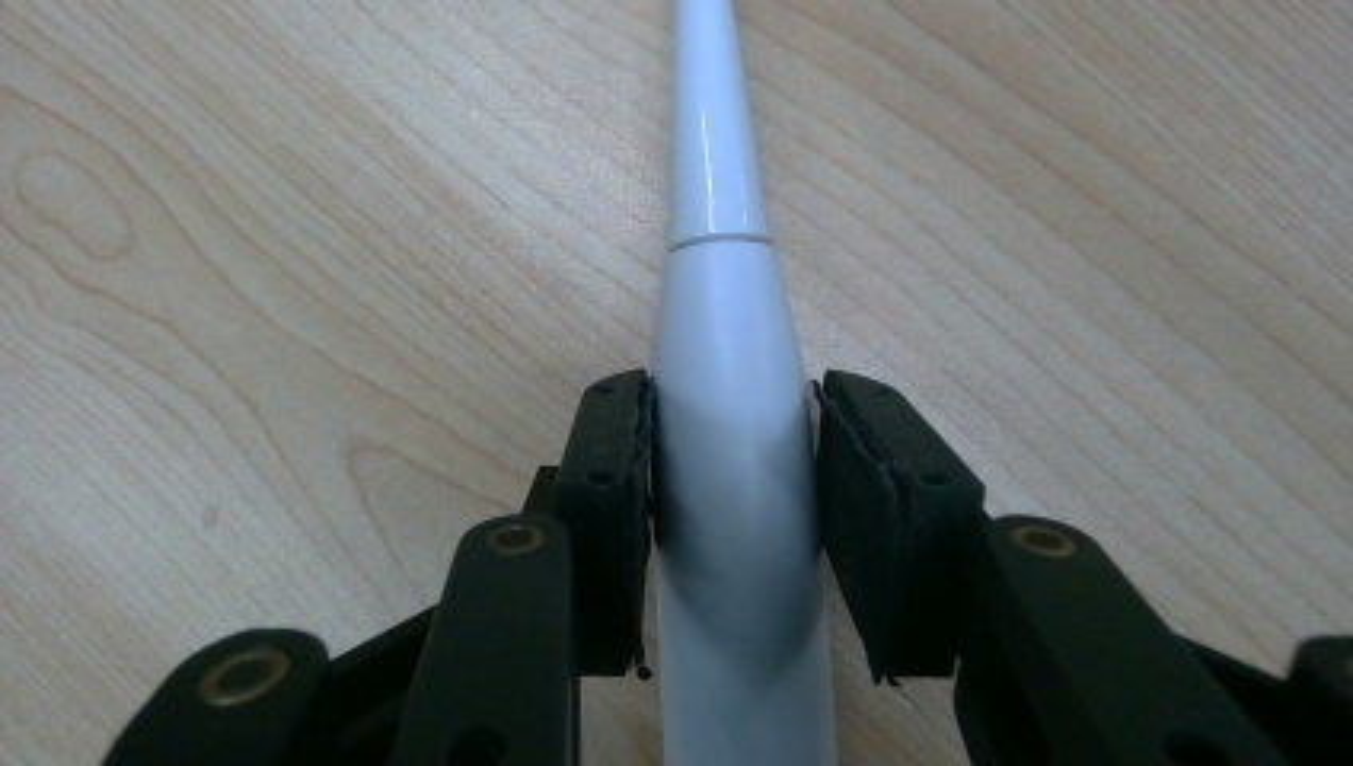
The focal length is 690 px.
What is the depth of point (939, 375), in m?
0.11
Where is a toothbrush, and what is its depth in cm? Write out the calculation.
Location: (729, 397)
Endpoints: (654, 388), (807, 380)
Size in pixels = √((807 - 654)² + (388 - 380)²) = 153 px
Physical size ≈ 2.0 cm
Distance from the camera = focal length · physical size / size in pixels = 690 · 2.0 / 153 = 9.0 cm
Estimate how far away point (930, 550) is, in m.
0.07
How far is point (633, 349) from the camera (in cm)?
11.5
